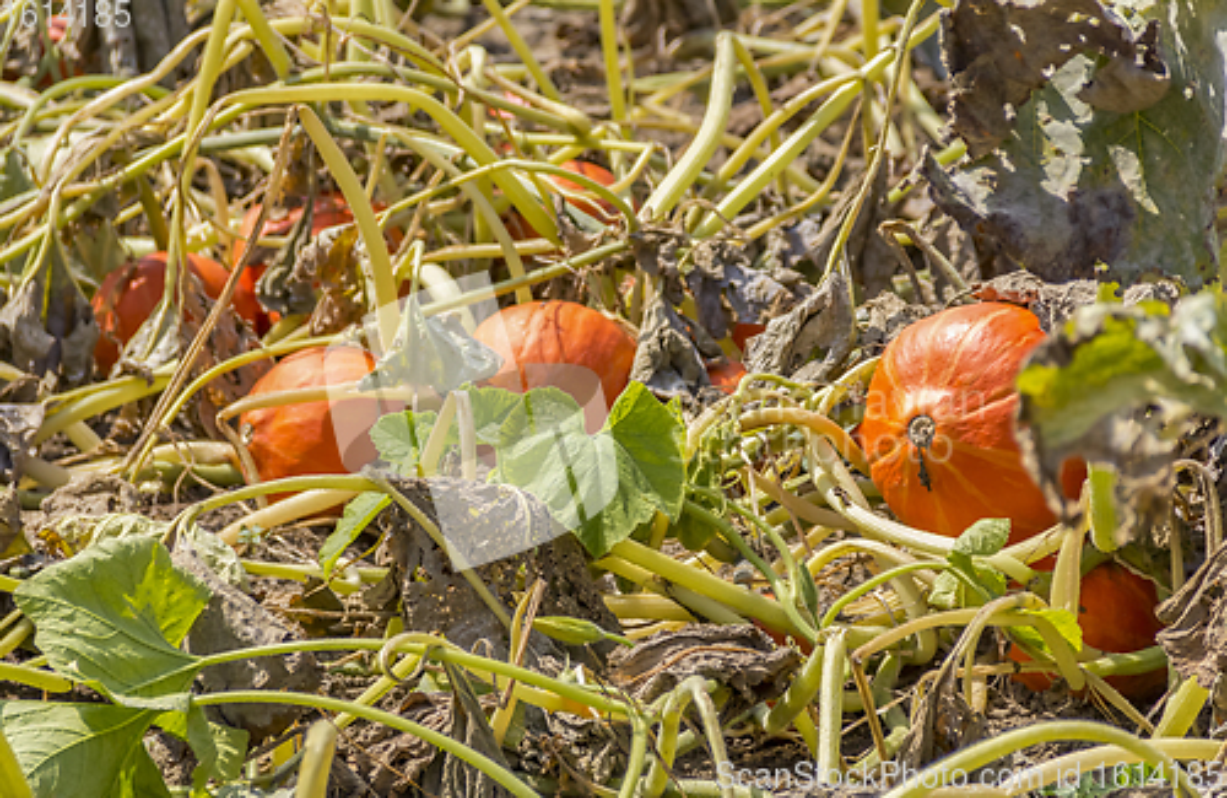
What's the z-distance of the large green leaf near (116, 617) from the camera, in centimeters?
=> 118 centimeters
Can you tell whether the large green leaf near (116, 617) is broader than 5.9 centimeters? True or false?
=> true
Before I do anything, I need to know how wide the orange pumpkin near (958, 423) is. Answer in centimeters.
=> 18 centimeters
